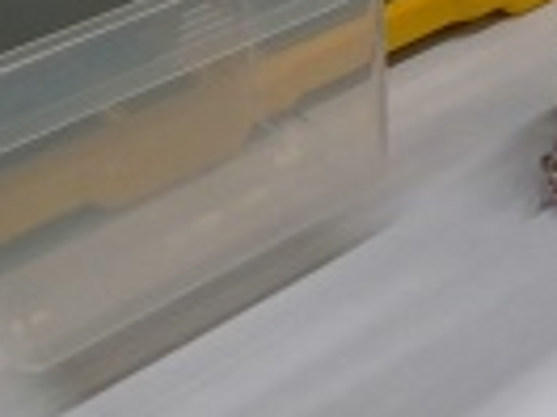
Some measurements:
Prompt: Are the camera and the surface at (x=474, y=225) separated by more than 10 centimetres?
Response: yes

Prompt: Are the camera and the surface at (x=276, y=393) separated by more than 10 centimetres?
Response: yes

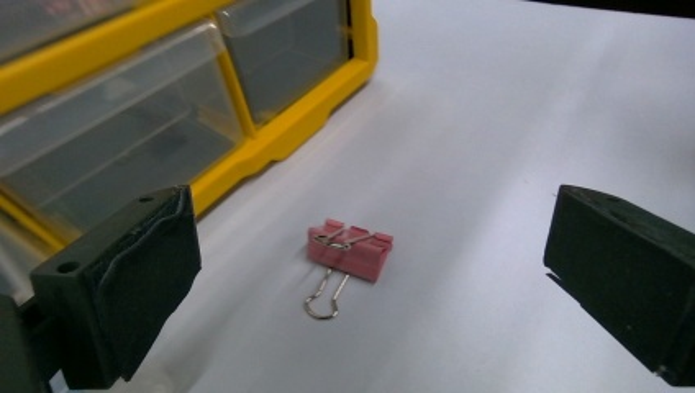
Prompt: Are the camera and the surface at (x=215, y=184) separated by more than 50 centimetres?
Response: no

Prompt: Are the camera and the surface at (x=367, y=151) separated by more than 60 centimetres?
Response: no

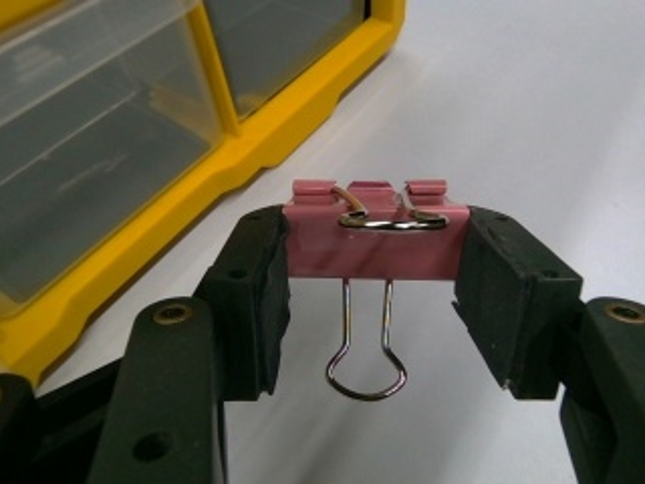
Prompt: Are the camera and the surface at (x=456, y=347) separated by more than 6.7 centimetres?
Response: yes

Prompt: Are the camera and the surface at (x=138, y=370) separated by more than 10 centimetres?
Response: no

